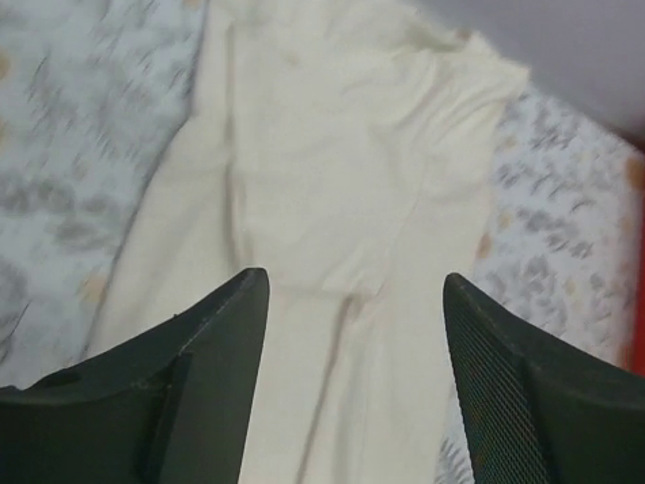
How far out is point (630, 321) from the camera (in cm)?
52.5

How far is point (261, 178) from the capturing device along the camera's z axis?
1.200ft

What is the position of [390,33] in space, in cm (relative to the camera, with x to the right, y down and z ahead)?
(5.7, -17.4, 43.3)

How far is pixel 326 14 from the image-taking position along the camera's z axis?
1.336 feet

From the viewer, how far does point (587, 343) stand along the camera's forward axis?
49.1 cm

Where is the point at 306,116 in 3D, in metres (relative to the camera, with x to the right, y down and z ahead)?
(-0.012, -0.092, 0.388)

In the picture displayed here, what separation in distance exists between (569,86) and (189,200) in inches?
16.50

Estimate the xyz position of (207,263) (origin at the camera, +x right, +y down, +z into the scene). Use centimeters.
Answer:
(-7.2, 1.3, 34.2)

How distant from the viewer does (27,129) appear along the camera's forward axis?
0.306 meters

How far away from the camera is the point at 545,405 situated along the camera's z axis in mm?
68

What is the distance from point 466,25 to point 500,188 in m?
0.156

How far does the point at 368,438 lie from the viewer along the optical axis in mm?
376

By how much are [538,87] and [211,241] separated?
367mm

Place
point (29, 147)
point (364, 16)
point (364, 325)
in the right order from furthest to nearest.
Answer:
1. point (364, 16)
2. point (364, 325)
3. point (29, 147)

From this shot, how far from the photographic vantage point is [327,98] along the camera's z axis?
398mm

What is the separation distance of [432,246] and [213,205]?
177 mm

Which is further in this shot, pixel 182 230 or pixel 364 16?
pixel 364 16

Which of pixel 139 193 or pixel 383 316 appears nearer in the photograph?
pixel 139 193

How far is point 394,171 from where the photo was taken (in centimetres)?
41.6

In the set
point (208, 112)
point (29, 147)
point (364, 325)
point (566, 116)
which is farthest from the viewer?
point (566, 116)

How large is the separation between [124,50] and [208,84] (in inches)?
2.15

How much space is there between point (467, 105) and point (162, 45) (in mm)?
260

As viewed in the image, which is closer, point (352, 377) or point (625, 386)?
point (625, 386)
